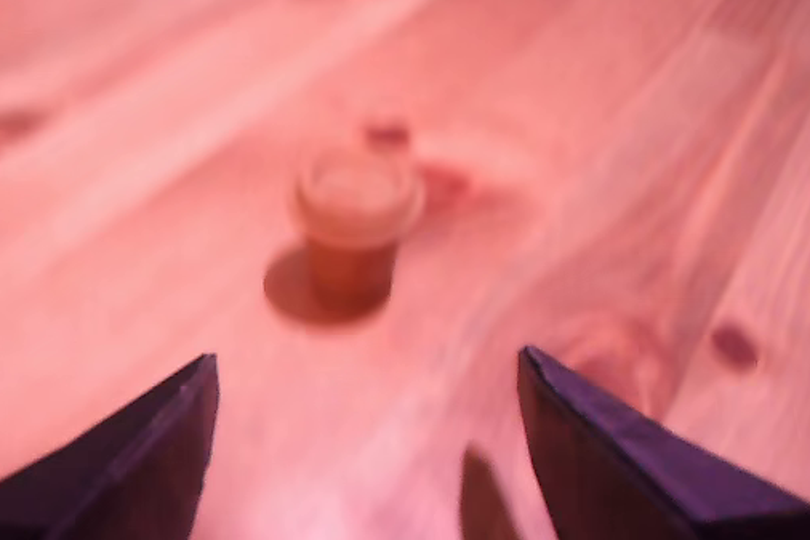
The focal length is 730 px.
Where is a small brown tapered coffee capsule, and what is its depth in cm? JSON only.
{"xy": [357, 199], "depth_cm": 16.0}
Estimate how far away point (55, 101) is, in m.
0.237
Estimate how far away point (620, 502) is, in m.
0.092
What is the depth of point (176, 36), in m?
0.268
